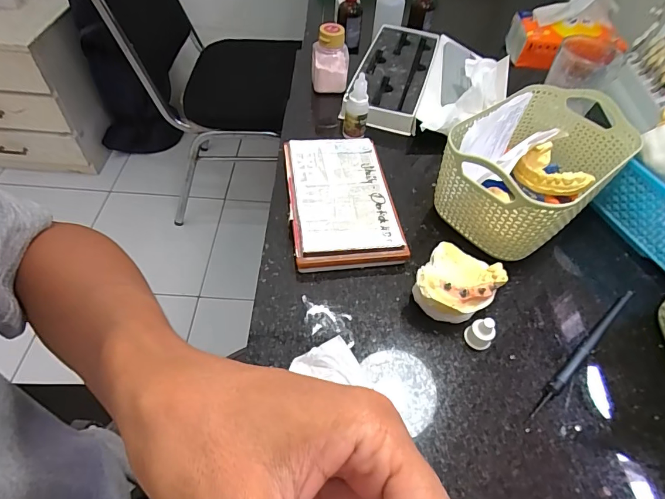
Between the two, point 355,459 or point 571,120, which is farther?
point 571,120

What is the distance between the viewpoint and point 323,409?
132mm

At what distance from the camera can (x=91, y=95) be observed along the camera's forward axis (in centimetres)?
132.7

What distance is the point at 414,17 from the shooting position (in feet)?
2.297

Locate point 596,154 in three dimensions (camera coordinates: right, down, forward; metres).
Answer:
(0.255, -0.092, 0.387)

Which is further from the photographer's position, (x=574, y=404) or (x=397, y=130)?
(x=397, y=130)

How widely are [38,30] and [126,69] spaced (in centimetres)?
25.3

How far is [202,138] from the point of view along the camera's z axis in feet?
3.489

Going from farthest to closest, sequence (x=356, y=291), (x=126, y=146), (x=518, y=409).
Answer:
(x=126, y=146) → (x=356, y=291) → (x=518, y=409)

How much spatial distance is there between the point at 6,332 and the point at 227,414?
227 millimetres

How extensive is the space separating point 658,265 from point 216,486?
421 mm

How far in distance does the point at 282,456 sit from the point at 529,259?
313 millimetres

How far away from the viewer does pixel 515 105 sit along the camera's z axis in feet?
1.195

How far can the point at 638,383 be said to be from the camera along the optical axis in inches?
11.83

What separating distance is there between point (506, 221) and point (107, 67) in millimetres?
1361

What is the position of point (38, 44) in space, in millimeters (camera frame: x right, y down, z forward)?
(-836, -582, 1137)

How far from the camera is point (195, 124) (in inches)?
41.61

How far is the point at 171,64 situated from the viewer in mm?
1265

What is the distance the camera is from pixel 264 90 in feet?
3.482

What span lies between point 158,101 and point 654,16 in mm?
994

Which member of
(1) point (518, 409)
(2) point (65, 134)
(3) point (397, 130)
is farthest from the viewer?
(2) point (65, 134)

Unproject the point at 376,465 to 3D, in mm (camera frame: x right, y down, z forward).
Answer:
(14, 67, 124)

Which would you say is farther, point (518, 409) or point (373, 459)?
point (518, 409)
